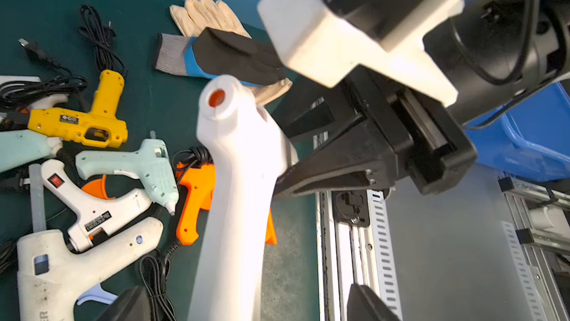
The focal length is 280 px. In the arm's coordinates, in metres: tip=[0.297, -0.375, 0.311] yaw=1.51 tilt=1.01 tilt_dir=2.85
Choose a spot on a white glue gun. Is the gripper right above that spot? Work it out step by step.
White glue gun: at (244, 139)
Where the gripper would land: (170, 293)
Error right in the picture ≈ -0.003 m
Error up in the picture ≈ 0.053 m
Picture right, in the arm's axes = (cos(yaw), sin(yaw)) = (cos(1.51), sin(1.51)) = (0.061, 0.998)
Picture up, in the arm's axes = (-sin(yaw), cos(yaw)) = (-0.998, 0.061)
Move = error right × picture right + error up × picture up = -0.003 × (0.061, 0.998) + 0.053 × (-0.998, 0.061) = (-0.053, 0.000) m
New position = tip + move = (0.297, -0.375) + (-0.053, 0.000) = (0.244, -0.375) m
Length of the move = √((-0.053)² + 0.000²) = 0.053 m
Lined up (within 0.02 m)? 0.053 ≥ 0.02, so no
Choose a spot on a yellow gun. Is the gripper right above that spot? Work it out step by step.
Yellow gun: at (97, 129)
Where the gripper would land: (170, 293)
Error right in the picture ≈ -0.120 m
Error up in the picture ≈ 0.177 m
Picture right, in the arm's axes = (cos(yaw), sin(yaw)) = (cos(1.51), sin(1.51)) = (0.061, 0.998)
Picture up, in the arm's axes = (-sin(yaw), cos(yaw)) = (-0.998, 0.061)
Move = error right × picture right + error up × picture up = -0.120 × (0.061, 0.998) + 0.177 × (-0.998, 0.061) = (-0.184, -0.109) m
New position = tip + move = (0.297, -0.375) + (-0.184, -0.109) = (0.113, -0.484) m
Length of the move = √((-0.184)² + (-0.109)²) = 0.214 m
Lined up (within 0.02 m)? 0.214 ≥ 0.02, so no
